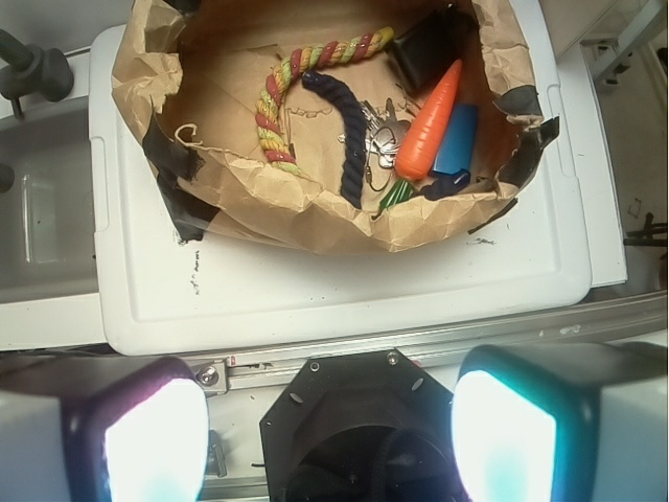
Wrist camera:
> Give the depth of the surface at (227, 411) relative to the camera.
11 inches
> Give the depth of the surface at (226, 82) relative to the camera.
11 inches
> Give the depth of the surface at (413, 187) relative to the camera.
11 inches
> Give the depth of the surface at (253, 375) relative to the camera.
11 inches
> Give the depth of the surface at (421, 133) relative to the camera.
10 inches
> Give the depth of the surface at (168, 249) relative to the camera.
11 inches
